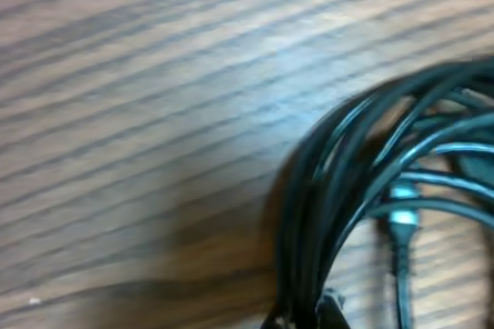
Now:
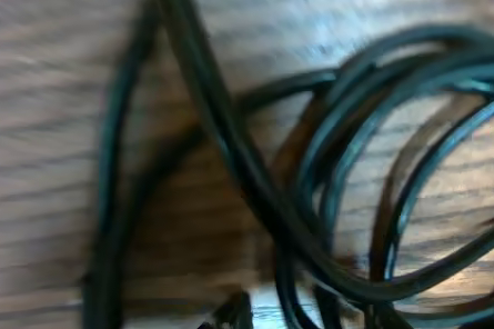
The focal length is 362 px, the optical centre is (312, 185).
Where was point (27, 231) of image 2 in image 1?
out of view
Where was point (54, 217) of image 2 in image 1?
[12, 229]
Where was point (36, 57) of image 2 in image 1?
out of view
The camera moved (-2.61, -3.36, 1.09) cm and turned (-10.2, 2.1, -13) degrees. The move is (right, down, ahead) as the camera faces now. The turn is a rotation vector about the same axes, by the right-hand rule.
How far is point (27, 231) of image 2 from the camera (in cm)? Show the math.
Same point in image 1: out of view, so can't triangulate
Depth by eye ≈ 8.8 cm
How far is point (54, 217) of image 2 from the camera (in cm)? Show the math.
Same point in image 1: (12, 229)
Lens distortion: too large to triangulate
Depth by eye ≈ 8.9 cm
